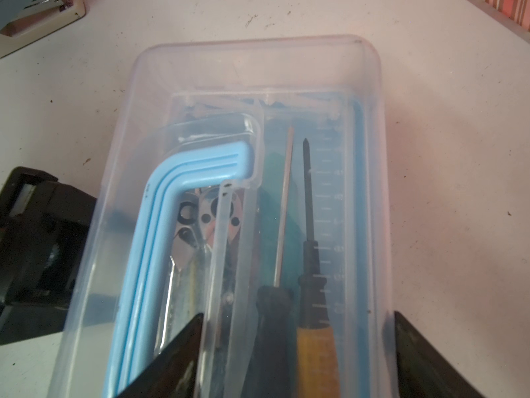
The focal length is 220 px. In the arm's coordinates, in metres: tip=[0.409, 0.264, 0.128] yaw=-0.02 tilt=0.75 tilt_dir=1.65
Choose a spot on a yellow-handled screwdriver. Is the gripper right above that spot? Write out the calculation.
Yellow-handled screwdriver: at (318, 373)
Where the gripper would land: (302, 293)
Offset right in the picture ≈ 0.011 m
Offset up in the picture ≈ -0.025 m
Picture right, in the arm's axes = (cos(yaw), sin(yaw)) = (cos(-0.02), sin(-0.02)) = (1.000, -0.020)
Picture up, in the arm's axes = (-sin(yaw), cos(yaw)) = (0.020, 1.000)
Move = offset right × picture right + offset up × picture up = 0.011 × (1.000, -0.020) + (-0.025) × (0.020, 1.000) = (0.010, -0.025) m
Target = tip + move = (0.409, 0.264) + (0.010, -0.025) = (0.419, 0.239) m
Distance to move = √(0.010² + (-0.025)²) = 0.027 m
Lined up (within 0.02 m)? 0.027 ≥ 0.02, so no
